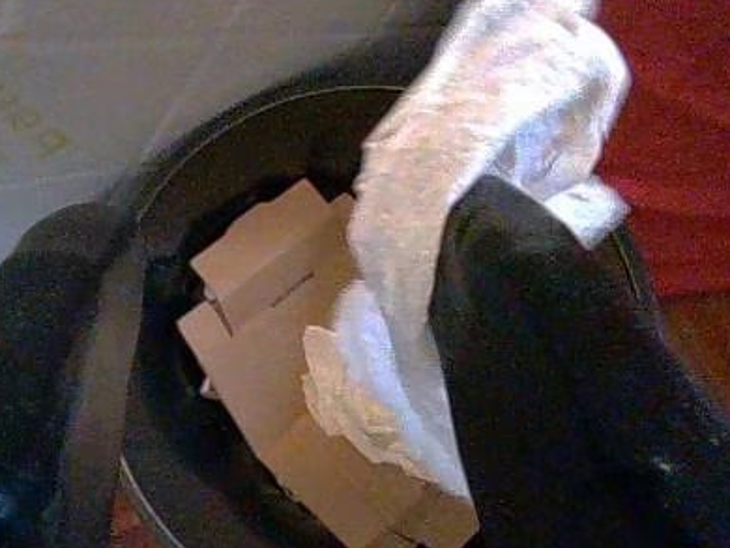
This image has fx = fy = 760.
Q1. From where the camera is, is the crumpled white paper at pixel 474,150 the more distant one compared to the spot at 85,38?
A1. Nope

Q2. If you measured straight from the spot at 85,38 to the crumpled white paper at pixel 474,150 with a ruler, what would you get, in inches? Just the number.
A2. 8.6

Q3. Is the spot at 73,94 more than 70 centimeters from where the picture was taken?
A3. Nope

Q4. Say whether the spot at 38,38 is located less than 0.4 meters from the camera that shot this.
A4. Yep

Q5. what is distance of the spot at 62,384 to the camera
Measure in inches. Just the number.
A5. 2.4

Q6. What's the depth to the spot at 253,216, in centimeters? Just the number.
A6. 46.1

